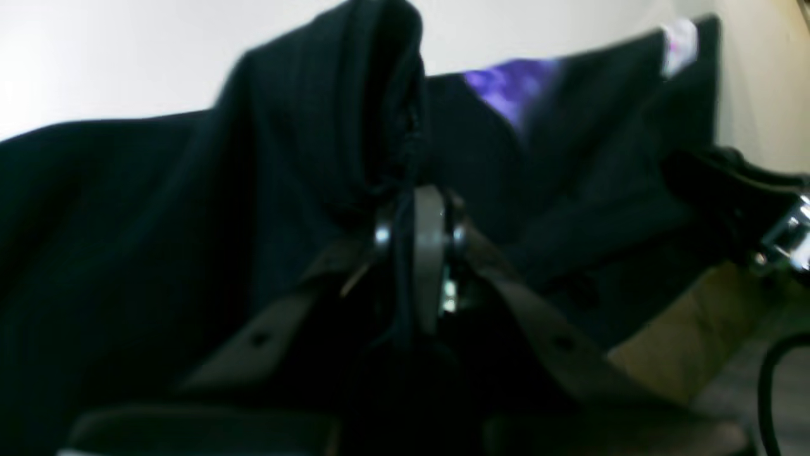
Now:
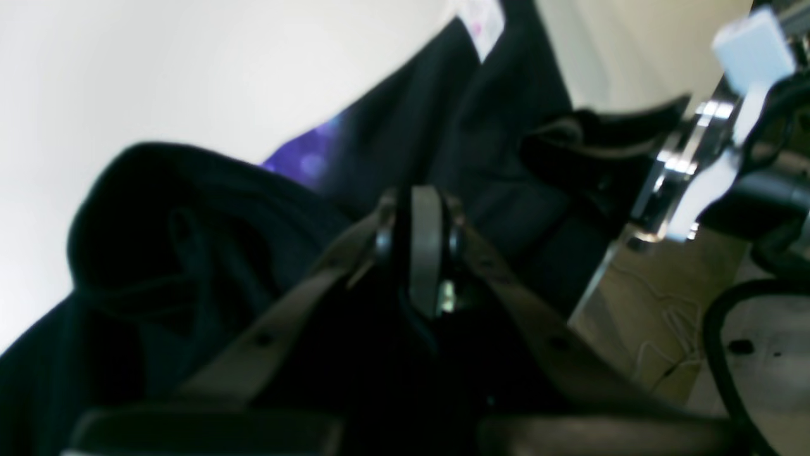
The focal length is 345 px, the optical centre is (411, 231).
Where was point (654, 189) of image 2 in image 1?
[789, 225]
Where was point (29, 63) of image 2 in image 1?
out of view
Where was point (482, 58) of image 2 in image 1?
[663, 70]
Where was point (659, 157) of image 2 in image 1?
[802, 199]
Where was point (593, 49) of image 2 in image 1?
[729, 111]
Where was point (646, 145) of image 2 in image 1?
[793, 188]
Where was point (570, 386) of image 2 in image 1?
on the gripper
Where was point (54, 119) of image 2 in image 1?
out of view
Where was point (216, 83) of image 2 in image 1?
out of view
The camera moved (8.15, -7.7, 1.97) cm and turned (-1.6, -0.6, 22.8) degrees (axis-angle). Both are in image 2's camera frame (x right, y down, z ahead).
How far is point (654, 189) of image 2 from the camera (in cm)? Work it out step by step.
Match in image 1: (789, 225)
Lens distortion: too large to triangulate
Depth by eye ≈ 17.8 cm
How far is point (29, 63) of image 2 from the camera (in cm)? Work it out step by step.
Match in image 1: out of view, so can't triangulate
Depth by eye ≈ 14.7 cm
